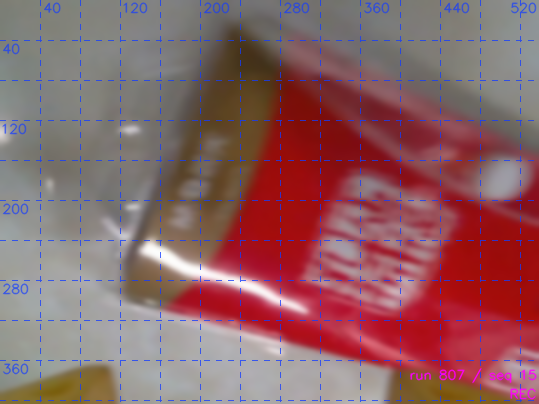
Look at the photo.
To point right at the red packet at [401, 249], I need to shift forty-two millimetres right and five millimetres up.
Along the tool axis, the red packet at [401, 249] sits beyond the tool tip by forty-eight millimetres.
